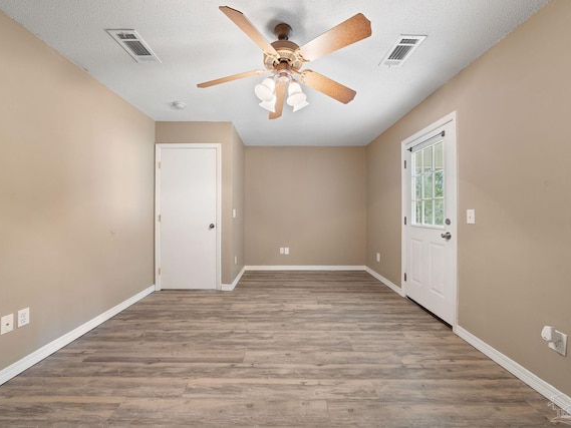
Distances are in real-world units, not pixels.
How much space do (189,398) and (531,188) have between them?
2550mm

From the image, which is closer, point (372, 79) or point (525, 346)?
point (525, 346)

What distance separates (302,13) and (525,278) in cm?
232

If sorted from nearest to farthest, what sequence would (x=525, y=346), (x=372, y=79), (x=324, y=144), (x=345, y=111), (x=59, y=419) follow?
(x=59, y=419) < (x=525, y=346) < (x=372, y=79) < (x=345, y=111) < (x=324, y=144)

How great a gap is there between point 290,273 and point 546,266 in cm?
355

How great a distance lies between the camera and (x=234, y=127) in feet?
12.5

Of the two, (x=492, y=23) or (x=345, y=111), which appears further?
(x=345, y=111)

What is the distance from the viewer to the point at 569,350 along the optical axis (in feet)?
4.70

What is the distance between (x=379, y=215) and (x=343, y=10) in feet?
10.6

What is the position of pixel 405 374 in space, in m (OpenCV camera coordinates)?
(0.84, 1.12, 1.76)

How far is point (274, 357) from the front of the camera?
1.95 meters

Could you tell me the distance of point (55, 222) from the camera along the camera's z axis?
204cm

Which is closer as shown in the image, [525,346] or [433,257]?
[525,346]

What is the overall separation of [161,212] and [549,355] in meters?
4.05

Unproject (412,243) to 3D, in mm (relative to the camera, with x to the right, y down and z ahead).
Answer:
(1643, 373, 3261)

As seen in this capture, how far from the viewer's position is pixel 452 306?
243 cm

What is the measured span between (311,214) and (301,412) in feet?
12.4

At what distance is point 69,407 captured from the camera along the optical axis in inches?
56.9

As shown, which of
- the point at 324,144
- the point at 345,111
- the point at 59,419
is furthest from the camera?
the point at 324,144

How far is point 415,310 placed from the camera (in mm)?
2923

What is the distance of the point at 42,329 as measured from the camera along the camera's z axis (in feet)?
6.30

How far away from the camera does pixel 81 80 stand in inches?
90.3

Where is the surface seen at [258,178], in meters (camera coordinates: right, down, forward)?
(-0.54, -0.70, 4.96)
